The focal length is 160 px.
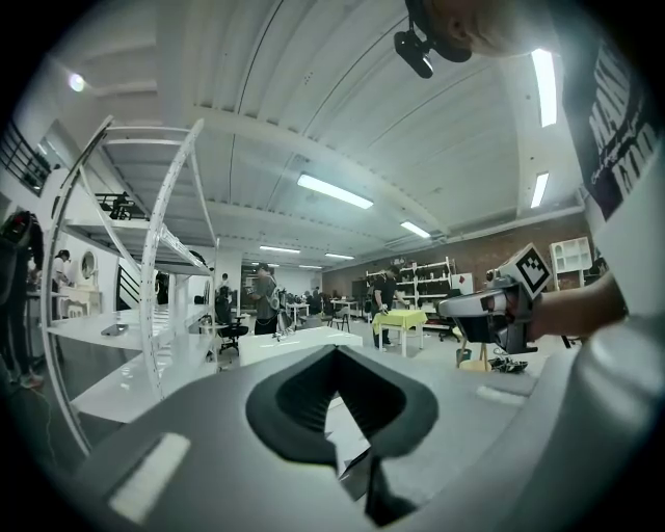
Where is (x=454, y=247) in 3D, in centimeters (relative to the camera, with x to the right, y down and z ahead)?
(350.6, -58.5, 389.1)

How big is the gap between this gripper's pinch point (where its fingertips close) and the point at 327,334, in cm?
58.6

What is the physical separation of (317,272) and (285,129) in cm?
479.4

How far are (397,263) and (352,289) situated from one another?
175.2 cm

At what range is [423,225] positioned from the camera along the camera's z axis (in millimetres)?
3849

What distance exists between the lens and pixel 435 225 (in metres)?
3.440

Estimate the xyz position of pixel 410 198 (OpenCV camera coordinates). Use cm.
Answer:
(146.7, -132.3, 268.2)

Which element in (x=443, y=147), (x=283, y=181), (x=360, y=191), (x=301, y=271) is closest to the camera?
(x=443, y=147)

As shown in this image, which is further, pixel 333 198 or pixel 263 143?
pixel 333 198

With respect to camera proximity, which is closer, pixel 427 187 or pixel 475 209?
pixel 427 187

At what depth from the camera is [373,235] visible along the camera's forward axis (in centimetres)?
469.4

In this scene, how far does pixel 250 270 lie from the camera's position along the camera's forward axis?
5.298m

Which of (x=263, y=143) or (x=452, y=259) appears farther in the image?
(x=452, y=259)

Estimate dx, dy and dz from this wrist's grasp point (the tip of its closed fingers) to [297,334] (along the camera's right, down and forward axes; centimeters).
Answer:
(-16.8, 23.6, 53.3)

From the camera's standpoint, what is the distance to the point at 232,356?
2.336 meters

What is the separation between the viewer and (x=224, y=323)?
2.319 metres

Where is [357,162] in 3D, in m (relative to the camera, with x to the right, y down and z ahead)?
(0.323, -1.443, 1.892)

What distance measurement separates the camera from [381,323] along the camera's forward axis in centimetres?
269.4

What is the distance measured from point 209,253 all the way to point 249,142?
462.7cm

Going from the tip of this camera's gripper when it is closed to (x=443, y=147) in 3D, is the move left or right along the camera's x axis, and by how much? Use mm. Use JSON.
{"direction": "right", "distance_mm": 1368}

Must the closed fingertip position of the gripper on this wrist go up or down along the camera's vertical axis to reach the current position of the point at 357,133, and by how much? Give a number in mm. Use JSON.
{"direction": "up", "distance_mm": 1571}

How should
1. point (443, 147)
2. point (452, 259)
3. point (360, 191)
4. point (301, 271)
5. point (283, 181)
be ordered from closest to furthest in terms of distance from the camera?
point (443, 147)
point (283, 181)
point (360, 191)
point (452, 259)
point (301, 271)

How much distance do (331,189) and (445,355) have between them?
3.271 m

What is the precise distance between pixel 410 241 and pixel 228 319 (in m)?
5.254

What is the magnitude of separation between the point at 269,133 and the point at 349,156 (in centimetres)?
101.8

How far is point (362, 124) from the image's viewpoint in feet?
4.282

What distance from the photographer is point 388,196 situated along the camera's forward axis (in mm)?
2368
